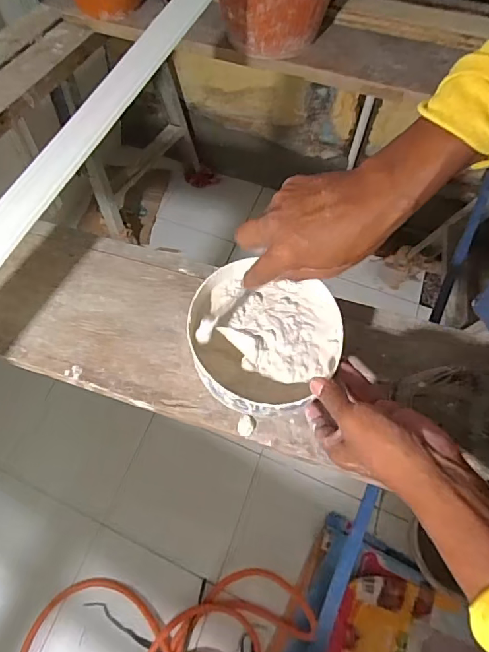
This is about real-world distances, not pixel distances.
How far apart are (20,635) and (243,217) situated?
1.667 meters

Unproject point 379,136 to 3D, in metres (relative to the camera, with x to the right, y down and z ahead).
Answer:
(0.525, -0.766, 1.745)

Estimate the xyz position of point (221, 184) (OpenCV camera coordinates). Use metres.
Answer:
(-0.117, -0.697, 2.078)

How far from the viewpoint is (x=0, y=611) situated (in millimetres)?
1429

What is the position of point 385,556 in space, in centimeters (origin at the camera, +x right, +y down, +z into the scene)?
(40.0, 65.1, 150.8)

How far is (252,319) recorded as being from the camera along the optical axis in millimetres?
552

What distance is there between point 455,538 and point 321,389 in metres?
0.153

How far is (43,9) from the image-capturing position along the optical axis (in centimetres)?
96.1

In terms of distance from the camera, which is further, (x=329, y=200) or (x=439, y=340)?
(x=439, y=340)

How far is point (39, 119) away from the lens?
1.350 meters

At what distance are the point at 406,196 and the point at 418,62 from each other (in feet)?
2.322

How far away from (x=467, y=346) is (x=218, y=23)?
0.817 metres

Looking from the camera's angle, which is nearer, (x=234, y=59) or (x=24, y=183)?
(x=24, y=183)

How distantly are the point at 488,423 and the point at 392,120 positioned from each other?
1.516 meters

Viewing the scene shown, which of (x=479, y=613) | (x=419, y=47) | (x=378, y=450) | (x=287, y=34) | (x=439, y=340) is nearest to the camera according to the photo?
(x=479, y=613)

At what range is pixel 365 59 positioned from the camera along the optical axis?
0.866m

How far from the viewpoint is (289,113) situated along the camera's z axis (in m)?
1.774

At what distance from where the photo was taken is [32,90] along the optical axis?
0.859 metres

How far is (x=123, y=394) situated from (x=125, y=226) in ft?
4.616

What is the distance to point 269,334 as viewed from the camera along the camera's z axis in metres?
0.543

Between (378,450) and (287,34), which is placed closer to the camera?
(378,450)

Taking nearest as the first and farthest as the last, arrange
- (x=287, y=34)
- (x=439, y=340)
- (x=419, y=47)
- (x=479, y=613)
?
(x=479, y=613)
(x=439, y=340)
(x=287, y=34)
(x=419, y=47)

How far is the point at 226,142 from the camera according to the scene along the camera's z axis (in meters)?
1.981
